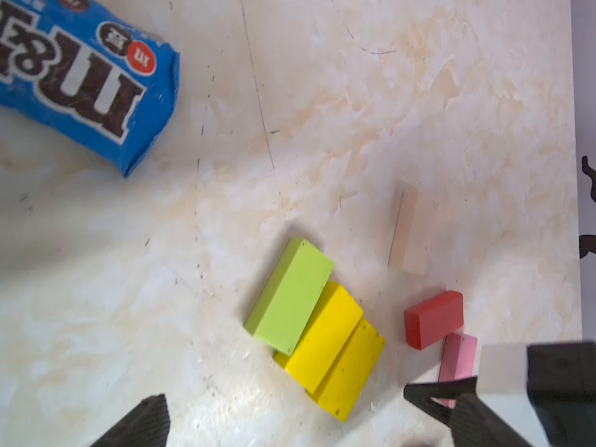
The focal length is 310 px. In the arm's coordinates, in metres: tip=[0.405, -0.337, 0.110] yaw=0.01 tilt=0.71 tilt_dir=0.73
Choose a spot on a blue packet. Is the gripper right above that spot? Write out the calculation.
Blue packet: pixel (15, 37)
Where the gripper would land: (216, 333)
Gap right in the image ≈ -0.078 m
Gap up in the image ≈ 0.119 m
Image right, in the arm's axes = (cos(yaw), sin(yaw)) = (cos(0.01), sin(0.01)) = (1.000, 0.010)
Image up, in the arm's axes = (-sin(yaw), cos(yaw)) = (-0.010, 1.000)
Move = gap right × image right + gap up × image up = -0.078 × (1.000, 0.010) + 0.119 × (-0.010, 1.000) = (-0.079, 0.118) m
New position = tip + move = (0.405, -0.337) + (-0.079, 0.118) = (0.326, -0.219) m
Distance to move = √((-0.079)² + 0.118²) = 0.142 m
Lined up (within 0.02 m)? 0.142 ≥ 0.02, so no
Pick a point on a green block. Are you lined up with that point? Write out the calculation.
Green block: pixel (298, 279)
Where the gripper would land: (216, 333)
Gap right in the image ≈ 0.045 m
Gap up in the image ≈ 0.027 m
Image right, in the arm's axes = (cos(yaw), sin(yaw)) = (cos(0.01), sin(0.01)) = (1.000, 0.010)
Image up, in the arm's axes = (-sin(yaw), cos(yaw)) = (-0.010, 1.000)
Move = gap right × image right + gap up × image up = 0.045 × (1.000, 0.010) + 0.027 × (-0.010, 1.000) = (0.045, 0.027) m
New position = tip + move = (0.405, -0.337) + (0.045, 0.027) = (0.450, -0.310) m
Distance to move = √(0.045² + 0.027²) = 0.052 m
Lined up (within 0.02 m)? 0.052 ≥ 0.02, so no
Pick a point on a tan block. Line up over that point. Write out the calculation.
Tan block: pixel (418, 214)
Where the gripper would land: (216, 333)
Gap right in the image ≈ 0.167 m
Gap up in the image ≈ 0.066 m
Image right, in the arm's axes = (cos(yaw), sin(yaw)) = (cos(0.01), sin(0.01)) = (1.000, 0.010)
Image up, in the arm's axes = (-sin(yaw), cos(yaw)) = (-0.010, 1.000)
Move = gap right × image right + gap up × image up = 0.167 × (1.000, 0.010) + 0.066 × (-0.010, 1.000) = (0.166, 0.068) m
New position = tip + move = (0.405, -0.337) + (0.166, 0.068) = (0.571, -0.269) m
Distance to move = √(0.166² + 0.068²) = 0.179 m
Lined up already (within 0.02 m)? 0.179 ≥ 0.02, so no
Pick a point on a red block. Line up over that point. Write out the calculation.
Red block: pixel (433, 318)
Where the gripper would land: (216, 333)
Gap right in the image ≈ 0.177 m
Gap up in the image ≈ -0.015 m (measured parallel to the ground, though from here the point appears above the landing spot)
Image right, in the arm's axes = (cos(yaw), sin(yaw)) = (cos(0.01), sin(0.01)) = (1.000, 0.010)
Image up, in the arm's axes = (-sin(yaw), cos(yaw)) = (-0.010, 1.000)
Move = gap right × image right + gap up × image up = 0.177 × (1.000, 0.010) + (-0.015) × (-0.010, 1.000) = (0.177, -0.013) m
New position = tip + move = (0.405, -0.337) + (0.177, -0.013) = (0.582, -0.350) m
Distance to move = √(0.177² + (-0.013)²) = 0.177 m
Lined up already (within 0.02 m)? 0.177 ≥ 0.02, so no
